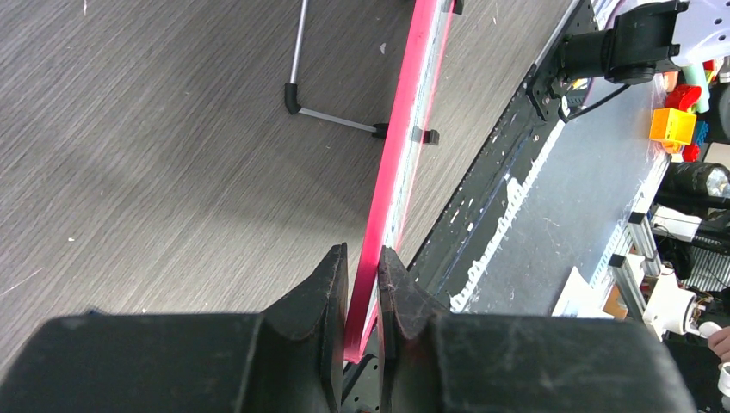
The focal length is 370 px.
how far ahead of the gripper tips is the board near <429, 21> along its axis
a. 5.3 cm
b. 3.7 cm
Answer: b. 3.7 cm
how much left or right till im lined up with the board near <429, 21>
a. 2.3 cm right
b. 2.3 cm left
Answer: a. 2.3 cm right
